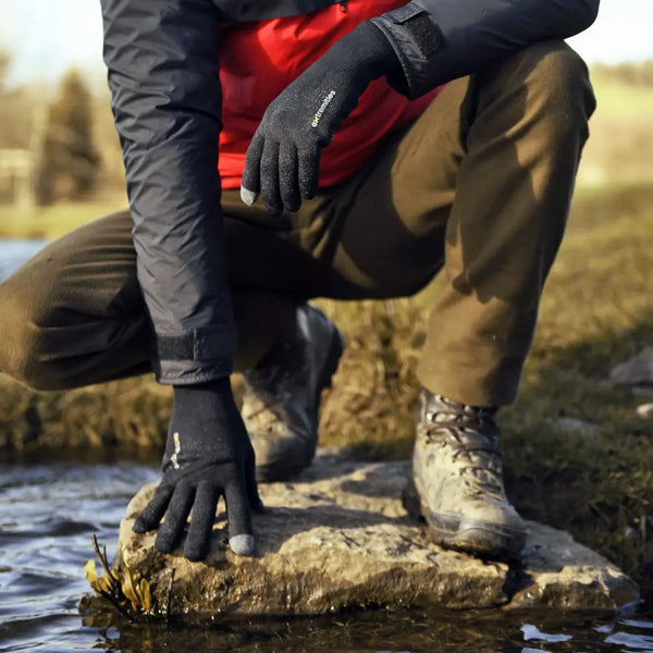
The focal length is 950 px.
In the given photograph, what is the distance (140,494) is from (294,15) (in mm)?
1303

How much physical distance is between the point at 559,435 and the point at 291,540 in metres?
1.20

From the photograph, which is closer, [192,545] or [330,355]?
[192,545]

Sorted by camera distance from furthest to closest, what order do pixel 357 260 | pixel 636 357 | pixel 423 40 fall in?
pixel 636 357, pixel 357 260, pixel 423 40

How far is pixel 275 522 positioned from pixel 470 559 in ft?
1.60

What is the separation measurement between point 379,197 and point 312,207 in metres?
0.19

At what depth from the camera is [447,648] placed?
6.61 ft

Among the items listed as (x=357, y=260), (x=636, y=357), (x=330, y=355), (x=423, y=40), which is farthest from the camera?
(x=636, y=357)

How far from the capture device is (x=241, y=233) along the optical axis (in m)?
2.62

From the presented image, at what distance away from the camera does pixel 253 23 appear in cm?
242

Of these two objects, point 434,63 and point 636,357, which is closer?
point 434,63

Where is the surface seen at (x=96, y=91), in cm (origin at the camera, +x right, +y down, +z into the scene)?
(-705, -718, 2908)

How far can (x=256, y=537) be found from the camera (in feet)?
7.52

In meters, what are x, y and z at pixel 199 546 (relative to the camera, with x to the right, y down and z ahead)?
(-0.29, 0.50, 2.14)

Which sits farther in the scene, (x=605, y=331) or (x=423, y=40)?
(x=605, y=331)

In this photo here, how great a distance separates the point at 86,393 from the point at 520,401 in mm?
2188

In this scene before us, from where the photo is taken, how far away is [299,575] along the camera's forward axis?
2.24 meters

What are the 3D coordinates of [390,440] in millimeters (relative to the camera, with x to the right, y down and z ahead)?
(247, 441, 3688)

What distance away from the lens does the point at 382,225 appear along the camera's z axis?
2578mm

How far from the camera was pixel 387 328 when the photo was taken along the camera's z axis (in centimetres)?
423

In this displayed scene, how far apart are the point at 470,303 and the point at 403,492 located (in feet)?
2.17

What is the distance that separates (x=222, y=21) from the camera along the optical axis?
2.41 metres

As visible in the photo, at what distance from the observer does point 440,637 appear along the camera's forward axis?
6.84 feet
